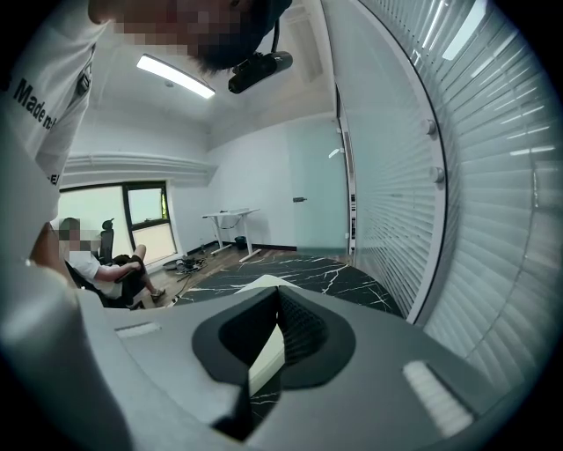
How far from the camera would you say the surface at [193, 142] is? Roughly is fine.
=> About 266 cm.
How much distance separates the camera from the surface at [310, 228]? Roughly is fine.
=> About 229 cm.
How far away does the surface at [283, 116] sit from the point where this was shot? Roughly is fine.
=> About 222 cm.
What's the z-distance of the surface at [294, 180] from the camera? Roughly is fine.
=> About 227 cm.
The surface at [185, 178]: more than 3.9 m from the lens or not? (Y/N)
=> N.
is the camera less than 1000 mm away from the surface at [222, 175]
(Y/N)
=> N.
